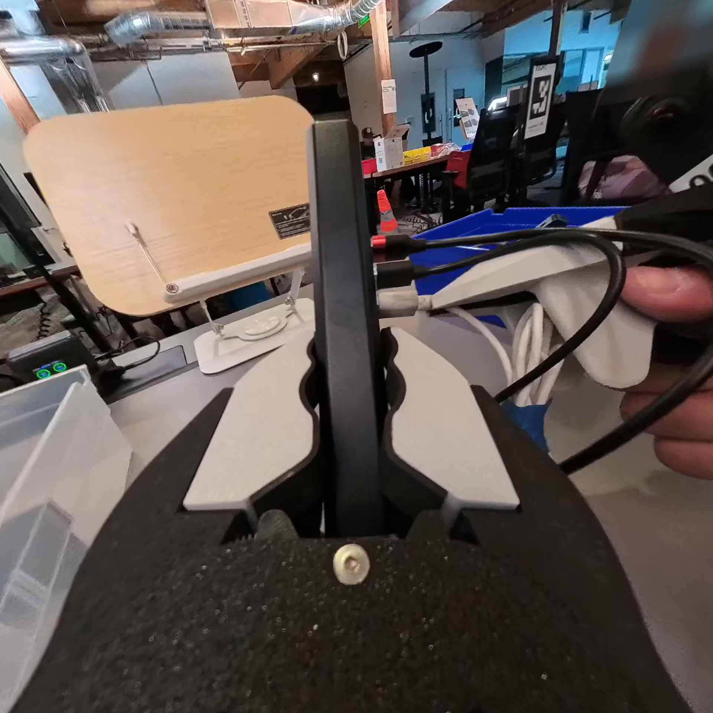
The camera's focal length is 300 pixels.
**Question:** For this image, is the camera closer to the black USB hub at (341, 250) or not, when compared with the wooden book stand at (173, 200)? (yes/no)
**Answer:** Yes.

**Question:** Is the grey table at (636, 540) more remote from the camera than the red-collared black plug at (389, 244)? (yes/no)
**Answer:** Yes.

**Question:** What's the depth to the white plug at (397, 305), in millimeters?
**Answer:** 129

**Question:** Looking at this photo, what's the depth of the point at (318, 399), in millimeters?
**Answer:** 107

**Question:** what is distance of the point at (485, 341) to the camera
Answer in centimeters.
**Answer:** 37.3

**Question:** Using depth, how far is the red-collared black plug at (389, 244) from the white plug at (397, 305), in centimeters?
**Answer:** 2.6

